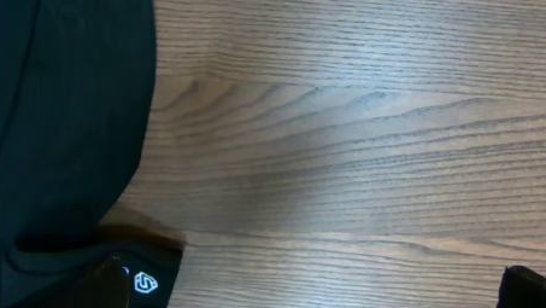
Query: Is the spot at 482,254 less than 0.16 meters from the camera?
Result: Nope.
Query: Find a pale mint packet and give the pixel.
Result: No pale mint packet in view.
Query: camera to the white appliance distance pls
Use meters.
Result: Can't see any white appliance.
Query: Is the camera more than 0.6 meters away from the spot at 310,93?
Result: Nope.
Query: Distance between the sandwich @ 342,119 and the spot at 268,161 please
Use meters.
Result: Not found.
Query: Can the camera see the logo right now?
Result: Yep.
